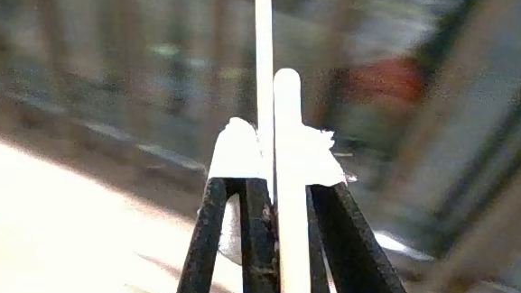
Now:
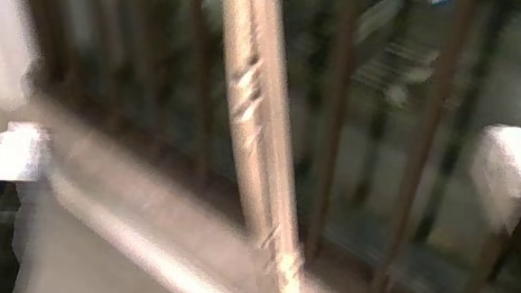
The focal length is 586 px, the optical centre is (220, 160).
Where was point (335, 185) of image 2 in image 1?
[80, 88]
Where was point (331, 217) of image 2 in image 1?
[89, 117]
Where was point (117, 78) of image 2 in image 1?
out of view
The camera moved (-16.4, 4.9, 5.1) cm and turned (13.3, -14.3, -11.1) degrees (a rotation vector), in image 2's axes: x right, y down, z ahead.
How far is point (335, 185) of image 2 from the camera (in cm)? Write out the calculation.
Same point in image 1: (80, 88)
Lens distortion: small
With the camera's turn undone = (80, 88) rotated by (-13.3, 14.3, 11.1) degrees = (232, 214)
Parallax in x = 232 - 335 = -103 px
Pixels from centre = 232 - 220 = 12 px
Depth = (focal length * move right - pixels from centre * move ahead) / parallax = (586 * (-16.4) - 12 * 5.1) / (-103) = (-9610.4 - 61.2) / (-103) = -9671.6 / (-103) = 93.9 cm
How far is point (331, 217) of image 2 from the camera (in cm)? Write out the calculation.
Same point in image 1: (89, 117)
Lens distortion: small
With the camera's turn undone = (89, 117) rotated by (-13.3, 14.3, 11.1) degrees = (234, 243)
Parallax in x = 234 - 331 = -97 px
Pixels from centre = 234 - 220 = 14 px
Depth = (focal length * move right - pixels from centre * move ahead) / parallax = (586 * (-16.4) - 14 * 5.1) / (-97) = (-9610.4 - 71.4) / (-97) = -9681.8 / (-97) = 99.8 cm
